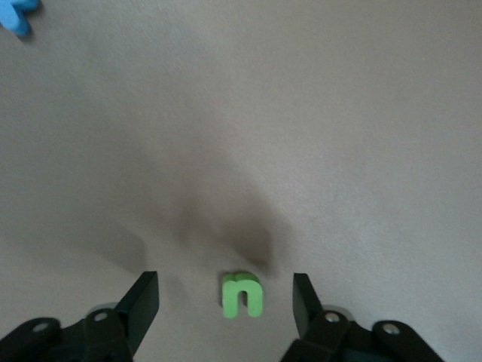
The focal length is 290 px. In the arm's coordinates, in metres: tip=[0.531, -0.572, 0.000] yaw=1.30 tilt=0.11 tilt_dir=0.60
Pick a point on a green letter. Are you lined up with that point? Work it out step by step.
Green letter: at (245, 282)
Spot straight below the gripper: (225, 293)
Gap right in the picture ≈ 0.011 m
Gap up in the picture ≈ 0.006 m
Picture right, in the arm's axes = (cos(yaw), sin(yaw)) = (cos(1.30), sin(1.30)) = (0.267, 0.964)
Picture up, in the arm's axes = (-sin(yaw), cos(yaw)) = (-0.964, 0.267)
Move = gap right × picture right + gap up × picture up = 0.011 × (0.267, 0.964) + 0.006 × (-0.964, 0.267) = (-0.003, 0.012) m
Target = tip + move = (0.531, -0.572) + (-0.003, 0.012) = (0.528, -0.560) m
Distance to move = √((-0.003)² + 0.012²) = 0.012 m
Lined up (within 0.02 m)? 0.012 < 0.02, so yes
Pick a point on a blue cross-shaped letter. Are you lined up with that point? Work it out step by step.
Blue cross-shaped letter: at (12, 18)
Spot straight below the gripper: (225, 293)
Gap right in the picture ≈ -0.093 m
Gap up in the picture ≈ 0.143 m
Picture right, in the arm's axes = (cos(yaw), sin(yaw)) = (cos(1.30), sin(1.30)) = (0.267, 0.964)
Picture up, in the arm's axes = (-sin(yaw), cos(yaw)) = (-0.964, 0.267)
Move = gap right × picture right + gap up × picture up = -0.093 × (0.267, 0.964) + 0.143 × (-0.964, 0.267) = (-0.163, -0.051) m
Target = tip + move = (0.531, -0.572) + (-0.163, -0.051) = (0.368, -0.623) m
Distance to move = √((-0.163)² + (-0.051)²) = 0.171 m
Lined up (within 0.02 m)? 0.171 ≥ 0.02, so no
